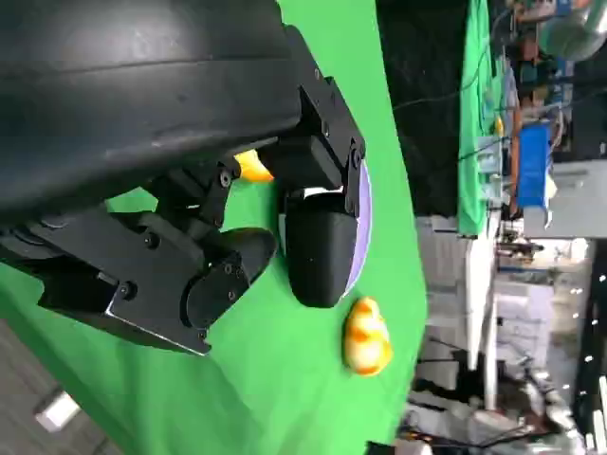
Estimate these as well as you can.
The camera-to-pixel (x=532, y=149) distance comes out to 118.0cm.
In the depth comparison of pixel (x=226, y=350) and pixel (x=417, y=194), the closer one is pixel (x=226, y=350).
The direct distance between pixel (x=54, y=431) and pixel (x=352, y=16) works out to 102.1cm.
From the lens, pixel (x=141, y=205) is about 22.9cm away.
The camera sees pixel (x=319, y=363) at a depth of 44.4cm.
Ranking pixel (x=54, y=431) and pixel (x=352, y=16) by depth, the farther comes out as pixel (x=54, y=431).
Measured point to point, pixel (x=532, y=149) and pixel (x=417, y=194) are 40.3cm apart.
